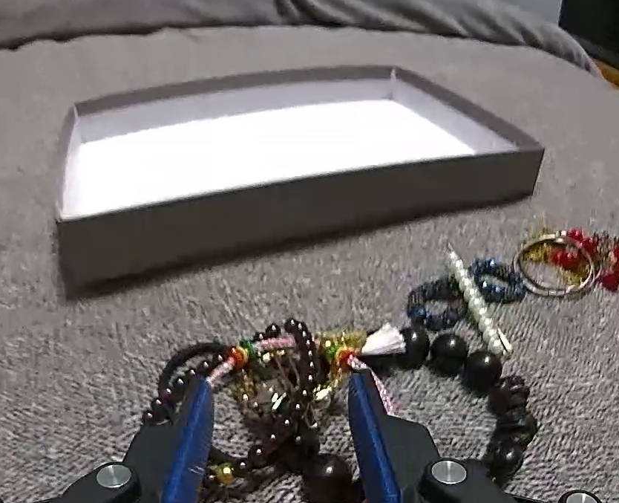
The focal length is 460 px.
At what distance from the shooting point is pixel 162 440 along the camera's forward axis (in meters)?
0.085

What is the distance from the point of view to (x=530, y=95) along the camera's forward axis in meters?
0.525

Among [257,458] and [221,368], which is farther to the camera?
[221,368]

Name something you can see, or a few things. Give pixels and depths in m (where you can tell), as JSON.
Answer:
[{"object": "pearl clip", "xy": [476, 302], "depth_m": 0.184}, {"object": "large dark bead bracelet", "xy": [499, 402]}, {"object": "gray box", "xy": [298, 212], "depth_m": 0.217}]

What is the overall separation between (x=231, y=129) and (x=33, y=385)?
25.4 cm

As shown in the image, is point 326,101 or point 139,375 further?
point 326,101

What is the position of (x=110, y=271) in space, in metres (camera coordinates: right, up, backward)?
(-0.089, -0.008, -0.192)

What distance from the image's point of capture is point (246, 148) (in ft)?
1.048

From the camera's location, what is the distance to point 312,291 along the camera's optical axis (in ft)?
0.654

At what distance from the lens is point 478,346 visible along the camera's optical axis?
174 mm

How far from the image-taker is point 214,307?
0.186 m

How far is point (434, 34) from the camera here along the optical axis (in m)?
0.799

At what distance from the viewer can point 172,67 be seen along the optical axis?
507 mm

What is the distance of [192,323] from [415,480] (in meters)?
0.123

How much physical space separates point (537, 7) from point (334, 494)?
235.2 centimetres

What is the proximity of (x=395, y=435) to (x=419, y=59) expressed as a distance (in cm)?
61.9

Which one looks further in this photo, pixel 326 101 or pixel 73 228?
pixel 326 101

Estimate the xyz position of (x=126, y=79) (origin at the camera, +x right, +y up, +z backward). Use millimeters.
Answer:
(-204, 197, -463)
